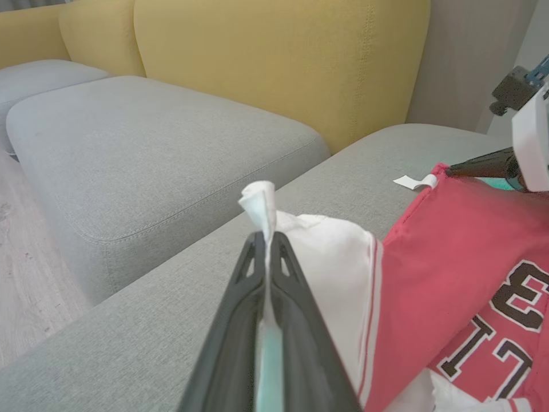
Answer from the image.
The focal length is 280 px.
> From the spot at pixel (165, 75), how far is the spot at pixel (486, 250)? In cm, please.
Between the spot at pixel (165, 75) and the spot at pixel (486, 250), the distance is 124.1 cm.
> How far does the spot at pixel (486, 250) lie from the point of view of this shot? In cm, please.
Along the camera's viewing axis, the spot at pixel (486, 250) is 25.8 cm out.
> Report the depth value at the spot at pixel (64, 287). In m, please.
The distance from the camera to the spot at pixel (64, 287) is 0.711 m.
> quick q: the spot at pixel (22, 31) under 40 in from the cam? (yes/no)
No.
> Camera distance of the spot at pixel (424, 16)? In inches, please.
The camera is separated from the spot at pixel (424, 16) by 26.0 in.
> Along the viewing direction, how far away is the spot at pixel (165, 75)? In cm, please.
Relative to the camera, the spot at pixel (165, 75) sits at a depth of 114.7 cm.
